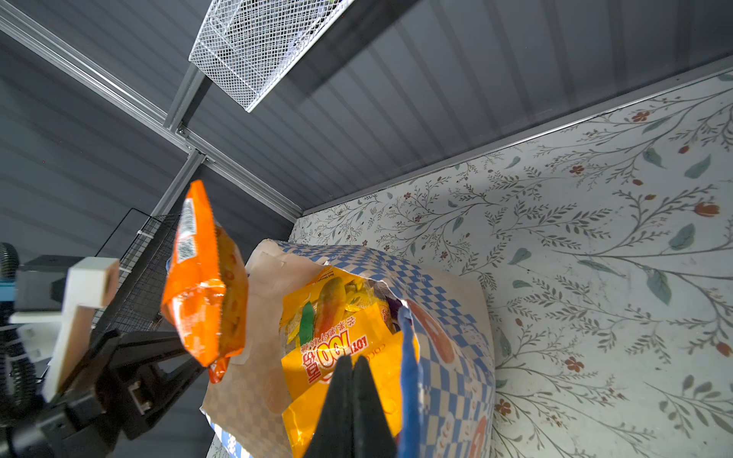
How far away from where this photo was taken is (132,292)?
2.033 feet

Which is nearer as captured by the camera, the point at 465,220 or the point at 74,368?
the point at 74,368

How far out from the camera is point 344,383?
0.254 ft

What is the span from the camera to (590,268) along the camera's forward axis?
0.31 metres

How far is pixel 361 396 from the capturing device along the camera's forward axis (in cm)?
7.2

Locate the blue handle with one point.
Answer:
[409,357]

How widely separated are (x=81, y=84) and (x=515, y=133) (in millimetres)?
1001

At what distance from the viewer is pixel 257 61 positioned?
358mm

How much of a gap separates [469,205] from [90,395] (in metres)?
0.51

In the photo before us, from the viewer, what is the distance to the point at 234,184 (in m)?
0.86

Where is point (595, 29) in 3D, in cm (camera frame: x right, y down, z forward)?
(32.2, -24.0, 34.1)

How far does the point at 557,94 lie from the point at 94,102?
1007mm

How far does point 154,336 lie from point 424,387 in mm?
237

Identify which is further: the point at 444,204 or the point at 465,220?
the point at 444,204

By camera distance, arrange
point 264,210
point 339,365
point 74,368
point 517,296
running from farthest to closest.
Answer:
1. point 264,210
2. point 517,296
3. point 74,368
4. point 339,365

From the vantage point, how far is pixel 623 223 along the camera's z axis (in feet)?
1.01

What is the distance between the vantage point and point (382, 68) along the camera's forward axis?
1.507 ft

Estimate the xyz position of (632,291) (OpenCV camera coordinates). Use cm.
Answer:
(30.1, 6.9, 27.7)
